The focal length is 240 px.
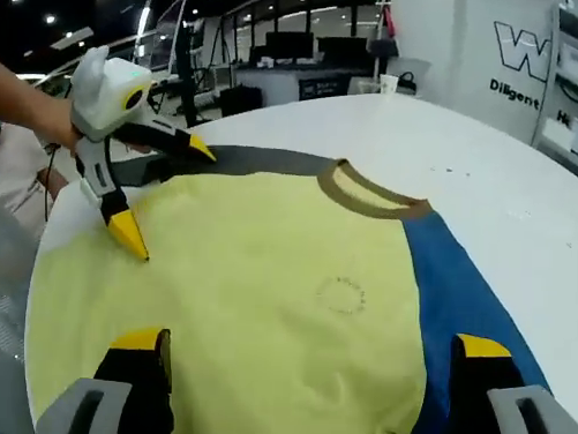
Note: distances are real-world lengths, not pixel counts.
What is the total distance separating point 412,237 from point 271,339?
146 mm

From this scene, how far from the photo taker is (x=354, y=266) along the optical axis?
17.7 centimetres

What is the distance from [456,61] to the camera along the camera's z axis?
5.131 ft

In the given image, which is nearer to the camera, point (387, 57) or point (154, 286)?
point (154, 286)

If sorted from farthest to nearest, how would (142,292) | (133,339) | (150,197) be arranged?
(150,197) > (142,292) > (133,339)

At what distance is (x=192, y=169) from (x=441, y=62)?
92.47 inches

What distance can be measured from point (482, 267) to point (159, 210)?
33.5cm

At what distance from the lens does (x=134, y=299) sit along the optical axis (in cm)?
15.9

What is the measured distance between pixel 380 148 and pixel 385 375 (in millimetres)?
336

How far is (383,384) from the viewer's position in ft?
0.345

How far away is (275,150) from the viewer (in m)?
0.352

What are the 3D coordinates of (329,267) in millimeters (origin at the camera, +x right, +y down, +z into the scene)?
(30, 38, 178)

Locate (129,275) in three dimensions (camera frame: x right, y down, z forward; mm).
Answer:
(-142, 50, 178)

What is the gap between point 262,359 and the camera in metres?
0.126

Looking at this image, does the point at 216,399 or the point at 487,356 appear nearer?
the point at 487,356

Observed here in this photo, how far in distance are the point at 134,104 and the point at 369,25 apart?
3627 millimetres

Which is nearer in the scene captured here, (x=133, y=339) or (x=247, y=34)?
(x=133, y=339)

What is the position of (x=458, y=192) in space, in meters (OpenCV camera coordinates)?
(0.217, -0.034, 0.259)

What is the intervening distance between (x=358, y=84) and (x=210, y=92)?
2.993 m

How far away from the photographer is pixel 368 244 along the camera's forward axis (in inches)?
7.64

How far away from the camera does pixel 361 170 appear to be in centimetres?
30.2

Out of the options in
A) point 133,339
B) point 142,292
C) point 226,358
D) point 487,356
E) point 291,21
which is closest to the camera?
point 487,356

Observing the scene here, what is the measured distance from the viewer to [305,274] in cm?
17.5
